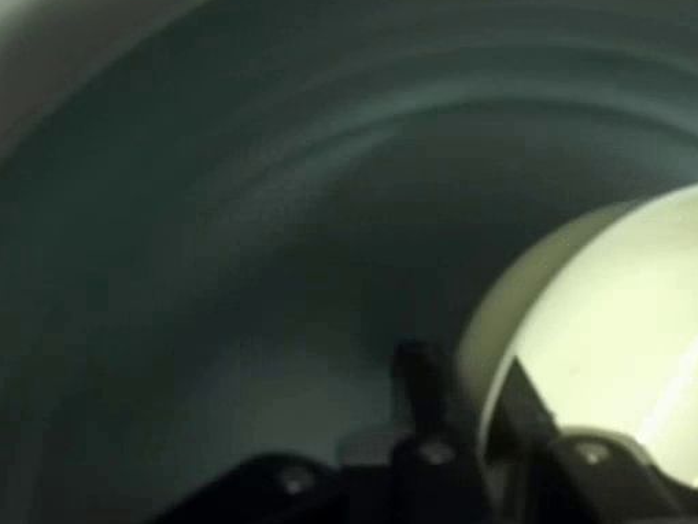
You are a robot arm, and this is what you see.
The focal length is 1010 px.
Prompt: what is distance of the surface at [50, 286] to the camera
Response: It's about 6.5 in away.

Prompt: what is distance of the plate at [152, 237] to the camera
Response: It's about 6.7 in away.

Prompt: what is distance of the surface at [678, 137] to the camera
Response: It's about 7.3 in away.

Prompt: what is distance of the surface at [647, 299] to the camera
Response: It's about 6.7 in away.

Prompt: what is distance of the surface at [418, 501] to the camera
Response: It's about 4.5 in away.

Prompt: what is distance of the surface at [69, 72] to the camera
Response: It's about 7.1 in away.

